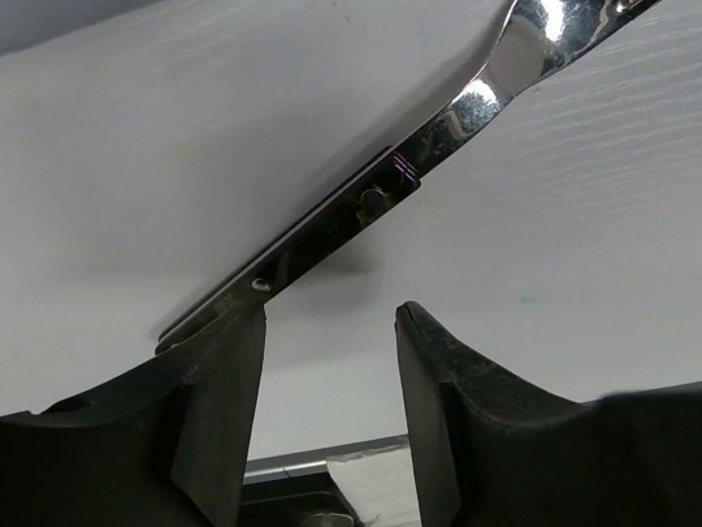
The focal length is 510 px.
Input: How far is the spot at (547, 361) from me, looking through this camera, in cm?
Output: around 19.9 cm
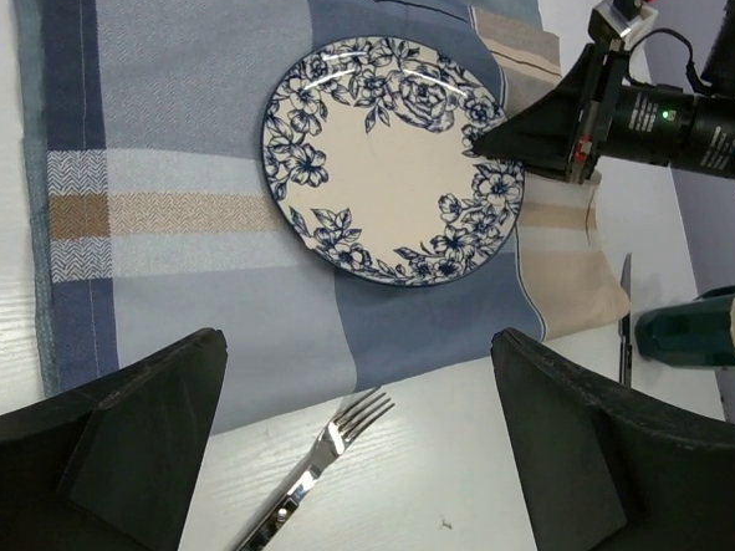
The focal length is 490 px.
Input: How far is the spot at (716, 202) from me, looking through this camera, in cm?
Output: around 72.0 cm
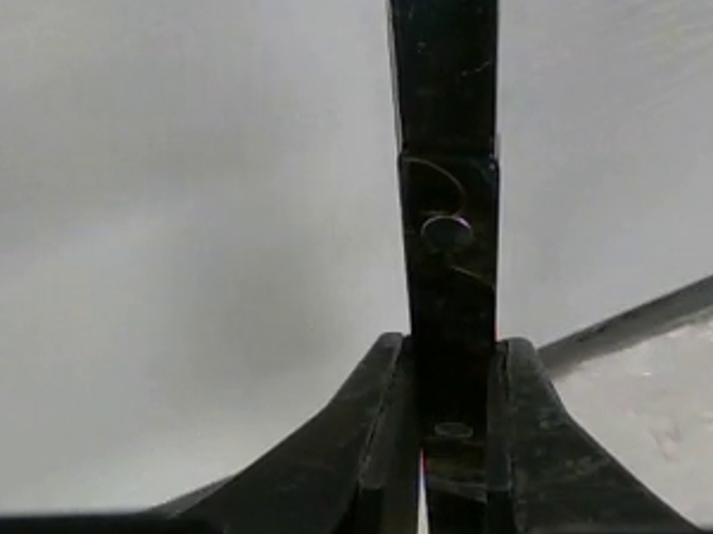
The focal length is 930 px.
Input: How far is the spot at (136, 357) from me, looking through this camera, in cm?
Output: around 22.6 cm
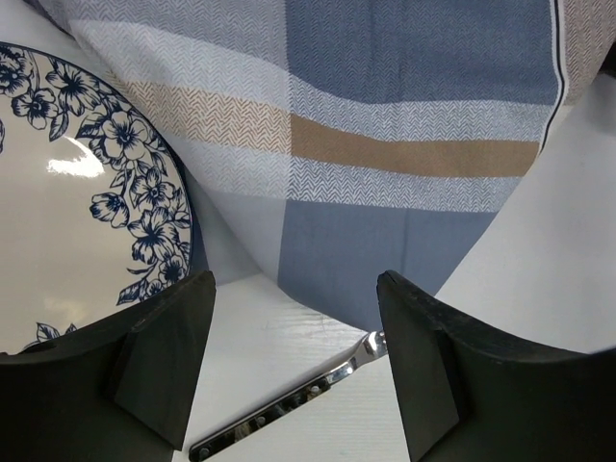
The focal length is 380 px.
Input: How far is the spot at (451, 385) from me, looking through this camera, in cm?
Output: around 7.7 cm
